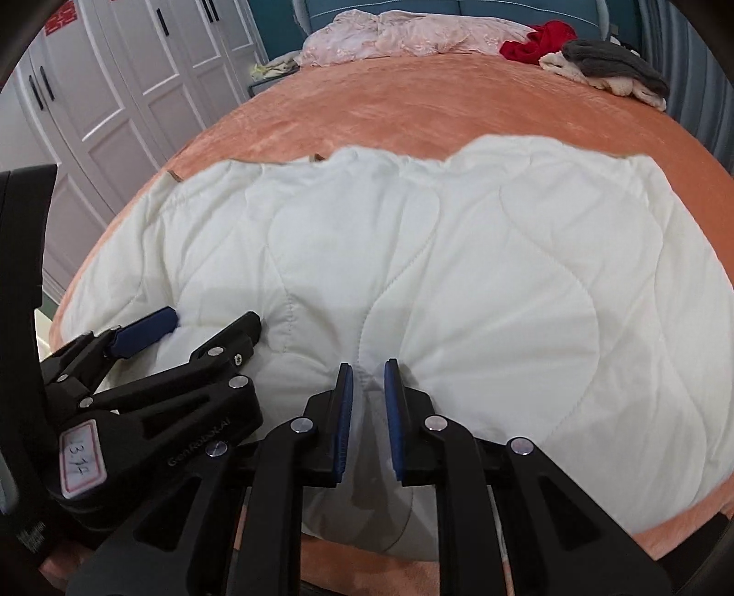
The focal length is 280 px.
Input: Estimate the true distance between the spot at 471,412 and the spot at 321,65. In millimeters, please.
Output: The distance is about 1478 mm.
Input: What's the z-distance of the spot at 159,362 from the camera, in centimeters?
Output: 12.8 cm or so.
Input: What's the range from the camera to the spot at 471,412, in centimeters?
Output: The spot at 471,412 sits about 10.1 cm away.
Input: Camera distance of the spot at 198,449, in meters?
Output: 0.061 m or so.
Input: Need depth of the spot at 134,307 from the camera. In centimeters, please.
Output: 14.8 cm or so.
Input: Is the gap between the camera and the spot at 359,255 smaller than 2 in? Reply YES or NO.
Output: NO
